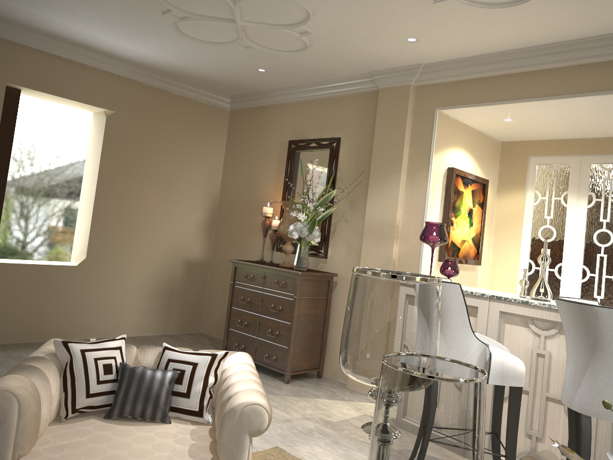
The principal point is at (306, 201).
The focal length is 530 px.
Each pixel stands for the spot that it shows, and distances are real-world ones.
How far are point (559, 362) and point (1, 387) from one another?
2409mm

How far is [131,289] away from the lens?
15.5 feet

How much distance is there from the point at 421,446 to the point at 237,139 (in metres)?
4.50

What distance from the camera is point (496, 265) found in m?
4.43

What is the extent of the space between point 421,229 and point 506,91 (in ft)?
3.52

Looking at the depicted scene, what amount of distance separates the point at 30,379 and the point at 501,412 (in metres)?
2.10

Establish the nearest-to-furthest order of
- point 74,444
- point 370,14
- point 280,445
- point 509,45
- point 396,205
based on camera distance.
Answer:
point 74,444 → point 280,445 → point 370,14 → point 509,45 → point 396,205

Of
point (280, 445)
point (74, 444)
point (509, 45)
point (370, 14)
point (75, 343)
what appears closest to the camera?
point (74, 444)

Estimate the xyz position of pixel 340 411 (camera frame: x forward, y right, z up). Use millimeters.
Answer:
(3332, 213, -1320)

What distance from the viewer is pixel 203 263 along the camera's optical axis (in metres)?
5.29

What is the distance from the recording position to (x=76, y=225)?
4631 mm

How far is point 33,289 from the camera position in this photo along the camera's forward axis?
4.14 m

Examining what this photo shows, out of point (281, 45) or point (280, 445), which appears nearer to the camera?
point (280, 445)

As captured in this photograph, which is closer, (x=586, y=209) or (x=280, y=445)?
(x=280, y=445)

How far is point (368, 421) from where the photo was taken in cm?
321

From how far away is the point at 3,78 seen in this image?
3.93 metres

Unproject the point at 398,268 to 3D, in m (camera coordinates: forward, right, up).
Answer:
(3.81, 0.66, -0.48)

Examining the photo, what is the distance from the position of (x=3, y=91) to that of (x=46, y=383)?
3011mm

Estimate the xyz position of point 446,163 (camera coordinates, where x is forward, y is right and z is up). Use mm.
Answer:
(3884, 1024, 281)

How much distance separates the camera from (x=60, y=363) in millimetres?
1877

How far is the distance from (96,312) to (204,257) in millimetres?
1165

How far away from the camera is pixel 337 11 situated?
307 cm

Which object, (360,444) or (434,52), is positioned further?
(434,52)
